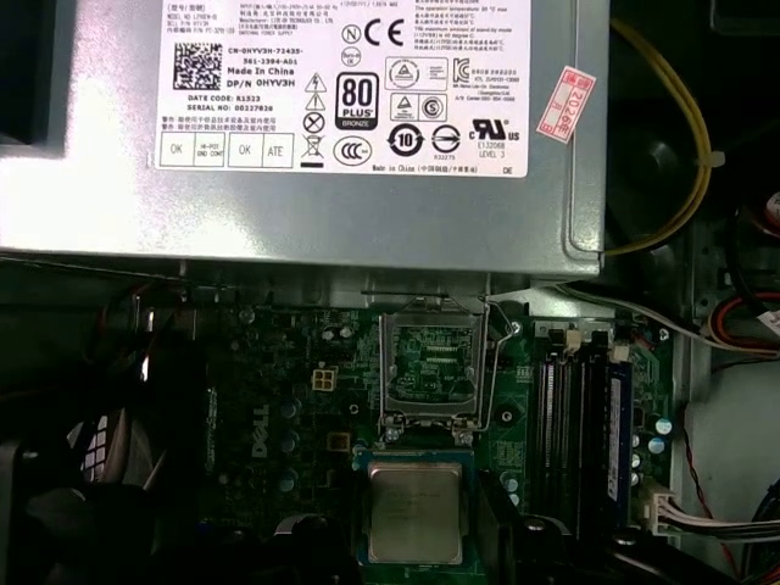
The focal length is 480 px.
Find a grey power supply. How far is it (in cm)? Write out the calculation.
Pixel: (306, 224)
Endpoints: (67, 127), (606, 139)
Size in pixels = sqrt((606 - 67)^2 + (139 - 127)^2) = 539 px
Real size ≈ 11.3 cm
Distance from the camera = focal length * real size / size in pixels = 480 * 11.3 / 539 = 10.1 cm
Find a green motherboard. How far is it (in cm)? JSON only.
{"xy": [274, 401], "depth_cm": 24.1}
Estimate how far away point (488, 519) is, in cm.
12.3
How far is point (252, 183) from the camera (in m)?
0.10
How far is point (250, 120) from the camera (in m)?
0.10
